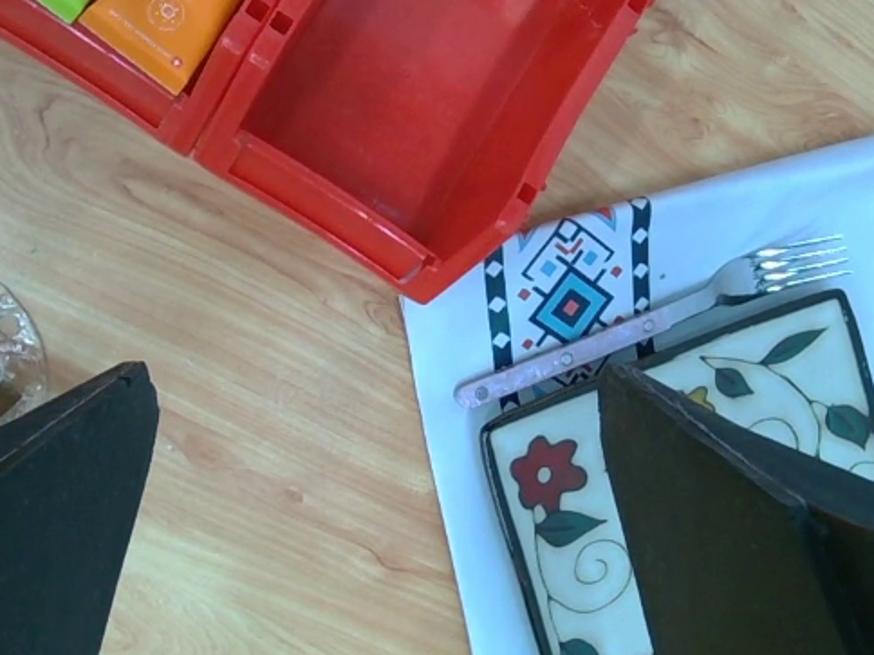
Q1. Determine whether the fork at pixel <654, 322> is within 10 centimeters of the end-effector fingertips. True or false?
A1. False

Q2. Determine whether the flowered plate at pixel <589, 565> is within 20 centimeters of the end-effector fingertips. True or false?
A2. False

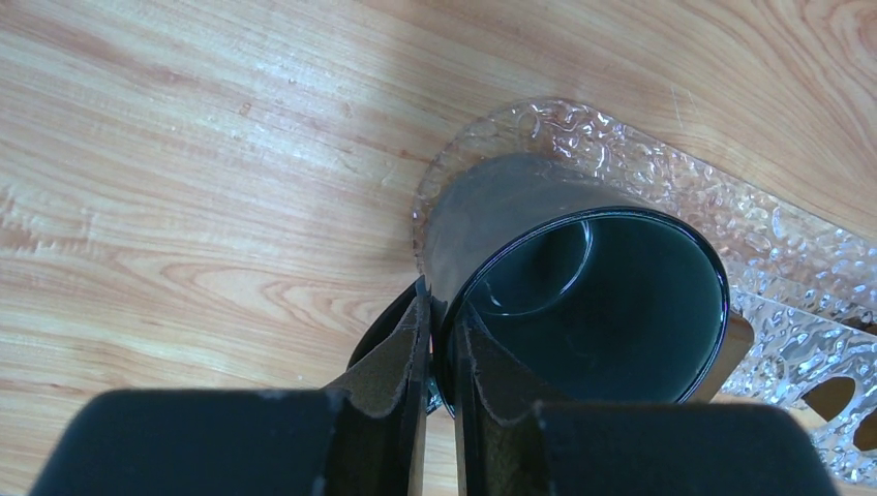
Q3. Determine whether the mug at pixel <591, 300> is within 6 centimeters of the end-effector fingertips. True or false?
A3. False

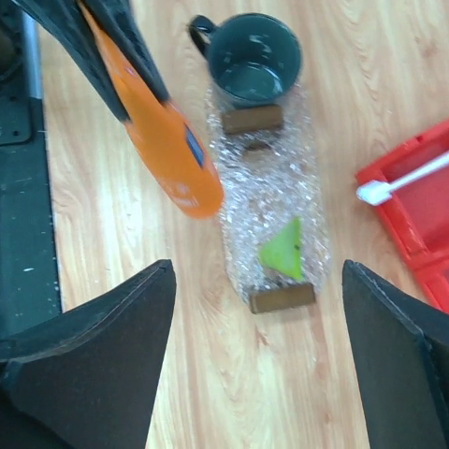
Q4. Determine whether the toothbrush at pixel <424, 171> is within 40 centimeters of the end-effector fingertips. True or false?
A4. True

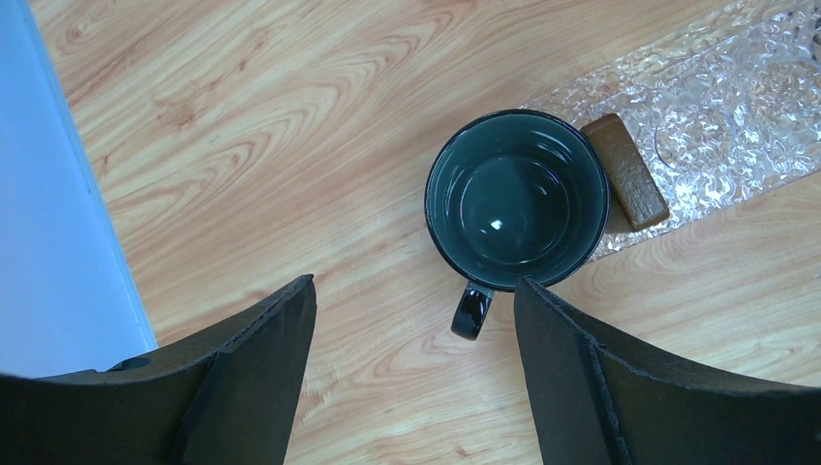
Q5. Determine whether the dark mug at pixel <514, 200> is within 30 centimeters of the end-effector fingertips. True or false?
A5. True

